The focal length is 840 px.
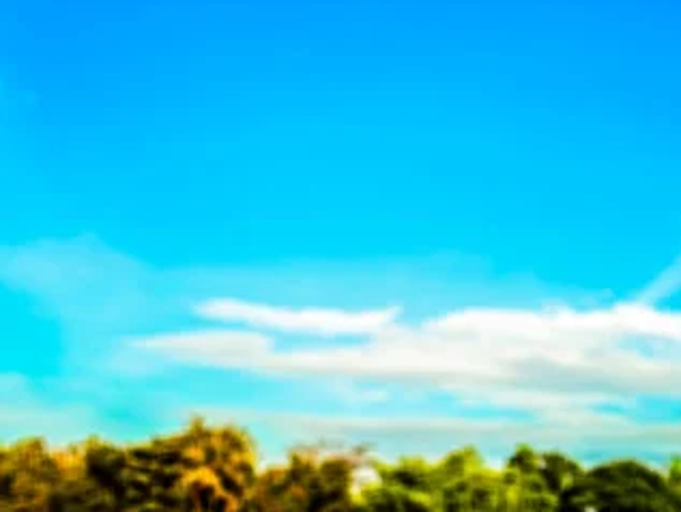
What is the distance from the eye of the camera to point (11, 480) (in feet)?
204

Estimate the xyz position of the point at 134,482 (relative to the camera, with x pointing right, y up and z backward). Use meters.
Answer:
(-13.90, -15.47, -56.74)

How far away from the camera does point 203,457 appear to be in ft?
184

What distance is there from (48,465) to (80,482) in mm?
5949

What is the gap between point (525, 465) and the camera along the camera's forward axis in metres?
65.4

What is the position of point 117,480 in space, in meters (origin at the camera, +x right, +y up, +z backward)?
(-15.04, -15.31, -56.73)

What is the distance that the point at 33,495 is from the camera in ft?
188

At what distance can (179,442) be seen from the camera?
57498 millimetres

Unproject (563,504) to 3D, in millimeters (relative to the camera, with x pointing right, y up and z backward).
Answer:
(17134, -19158, -63126)

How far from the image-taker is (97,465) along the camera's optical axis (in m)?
56.5

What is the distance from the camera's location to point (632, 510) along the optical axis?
5875cm

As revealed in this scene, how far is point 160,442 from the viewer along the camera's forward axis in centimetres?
5754

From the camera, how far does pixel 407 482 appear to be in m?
62.8
